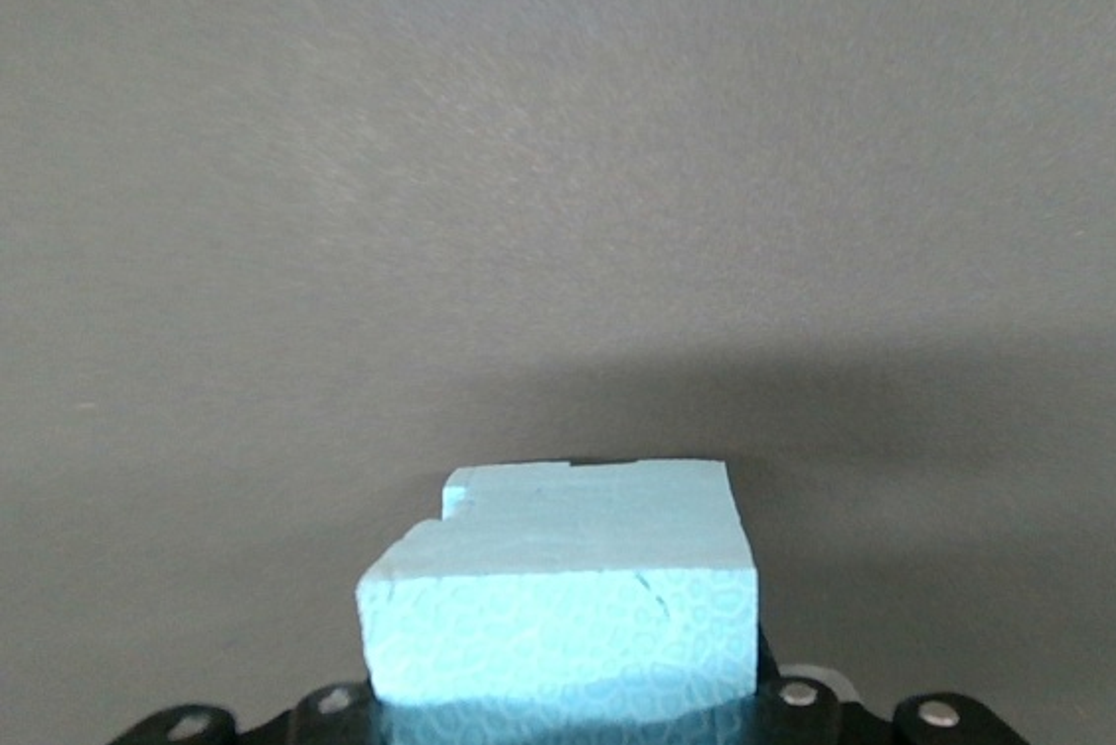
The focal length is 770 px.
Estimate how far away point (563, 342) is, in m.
0.181
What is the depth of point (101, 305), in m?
0.183
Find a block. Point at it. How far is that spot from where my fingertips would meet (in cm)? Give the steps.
Where the fingertips would meet: at (590, 661), depth ≈ 16.4 cm
Block: at (563, 649), depth ≈ 11.6 cm
Forward = object depth − fingertip depth = 11.6 − 16.4 = -4.8 cm
Right of the fingertips ≈ -0.1 cm
Down from the fingertips ≈ -2.0 cm
Distance = √(forward² + right² + down²) = √((-4.8)² + (-0.1)² + (-2.0)²) = 5.2 cm
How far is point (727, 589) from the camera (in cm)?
11.4
